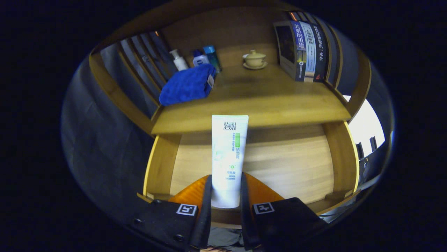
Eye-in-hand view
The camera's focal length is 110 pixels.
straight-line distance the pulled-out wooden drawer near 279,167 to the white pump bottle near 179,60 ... 22.5 in
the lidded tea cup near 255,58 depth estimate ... 12.5 in
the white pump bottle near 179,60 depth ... 14.3 in
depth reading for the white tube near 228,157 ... 4.6 in
